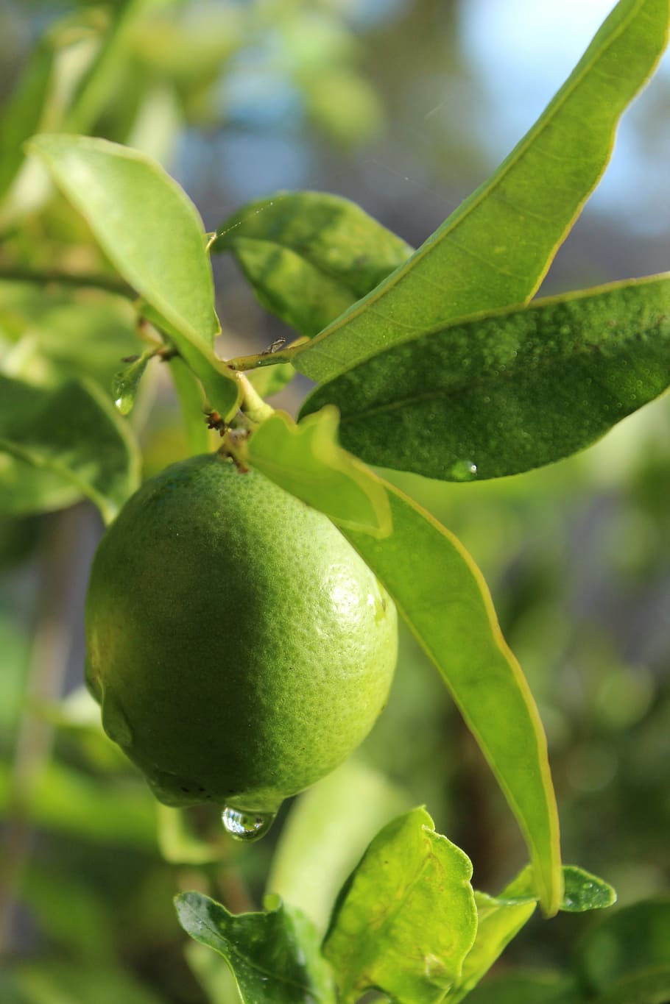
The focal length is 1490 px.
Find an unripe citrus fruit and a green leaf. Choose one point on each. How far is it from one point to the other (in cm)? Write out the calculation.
Unripe citrus fruit: pixel (234, 638), depth ≈ 23.1 cm
Green leaf: pixel (472, 668), depth ≈ 21.9 cm
Difference across the image ≈ 3.6 cm
Depth difference = 23.1 - 21.9 = 1.2 cm
Straight-line distance = √(difference across the image² + depth difference²) = √(3.6² + 1.2²) = 3.8 cm
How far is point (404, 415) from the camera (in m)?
0.226
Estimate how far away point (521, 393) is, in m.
0.222
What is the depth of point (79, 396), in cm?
29.7
